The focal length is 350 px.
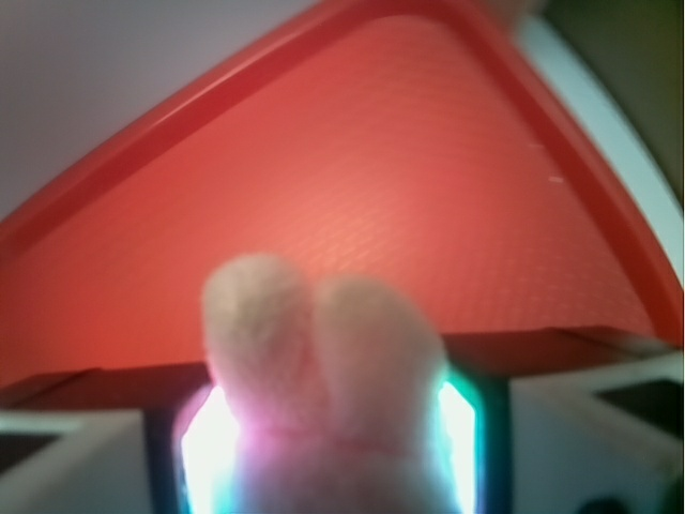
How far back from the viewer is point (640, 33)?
0.152 m

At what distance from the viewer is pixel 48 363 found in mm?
211

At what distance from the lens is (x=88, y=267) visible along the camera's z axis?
0.694 ft

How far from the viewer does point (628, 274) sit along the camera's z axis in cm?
18.0

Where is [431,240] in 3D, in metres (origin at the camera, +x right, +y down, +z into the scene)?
(0.058, -0.012, 0.193)

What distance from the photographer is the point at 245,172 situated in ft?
0.676

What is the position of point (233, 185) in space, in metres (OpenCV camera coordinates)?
(-0.054, -0.045, 0.206)

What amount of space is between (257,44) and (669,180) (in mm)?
258

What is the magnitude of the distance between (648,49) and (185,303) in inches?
11.14

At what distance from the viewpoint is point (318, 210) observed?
0.656 feet

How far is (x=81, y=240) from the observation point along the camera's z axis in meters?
0.213

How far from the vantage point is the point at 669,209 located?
184 millimetres

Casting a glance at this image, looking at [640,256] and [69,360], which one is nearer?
[640,256]

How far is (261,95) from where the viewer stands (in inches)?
8.23

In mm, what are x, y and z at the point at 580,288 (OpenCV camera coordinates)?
(138, 14, 183)

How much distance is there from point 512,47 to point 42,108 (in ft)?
0.895

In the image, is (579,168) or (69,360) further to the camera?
(69,360)

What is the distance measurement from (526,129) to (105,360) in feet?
0.921

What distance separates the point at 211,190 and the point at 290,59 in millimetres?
91

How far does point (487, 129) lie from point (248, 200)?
0.464ft
